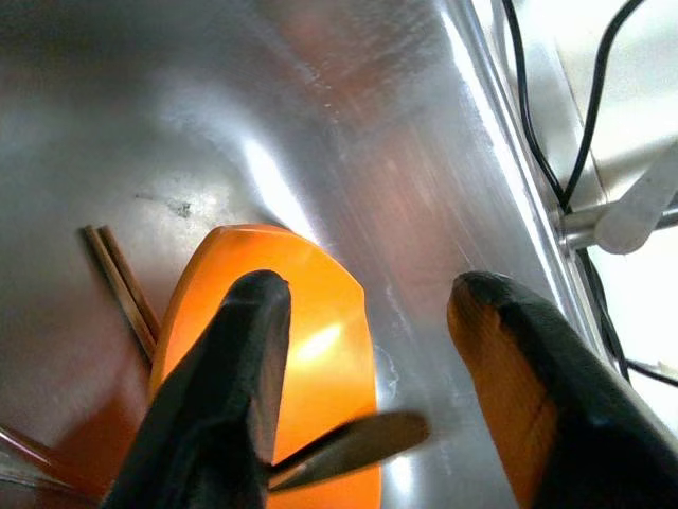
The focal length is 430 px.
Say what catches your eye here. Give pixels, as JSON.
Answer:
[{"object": "orange bowl", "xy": [328, 384]}]

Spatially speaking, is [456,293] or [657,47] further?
[657,47]

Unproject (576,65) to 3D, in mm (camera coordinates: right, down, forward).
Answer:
(181, -140, 317)

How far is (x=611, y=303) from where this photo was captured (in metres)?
0.368

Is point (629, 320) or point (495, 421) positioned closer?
point (495, 421)

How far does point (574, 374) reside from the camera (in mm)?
62

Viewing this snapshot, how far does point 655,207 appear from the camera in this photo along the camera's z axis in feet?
0.824

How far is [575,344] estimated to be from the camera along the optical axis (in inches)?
2.65

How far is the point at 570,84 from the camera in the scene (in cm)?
32.3

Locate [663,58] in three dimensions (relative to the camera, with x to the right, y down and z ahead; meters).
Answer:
(0.229, -0.135, 0.296)

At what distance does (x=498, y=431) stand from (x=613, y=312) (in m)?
0.359

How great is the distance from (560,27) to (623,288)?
0.222 m

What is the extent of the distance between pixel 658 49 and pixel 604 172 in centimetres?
9.2

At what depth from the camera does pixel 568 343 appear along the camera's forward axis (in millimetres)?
67

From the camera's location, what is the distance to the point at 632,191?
0.863 ft

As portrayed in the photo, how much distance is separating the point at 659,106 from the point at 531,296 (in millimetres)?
323

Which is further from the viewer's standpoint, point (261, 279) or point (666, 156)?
point (666, 156)

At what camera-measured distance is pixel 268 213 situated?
310 mm
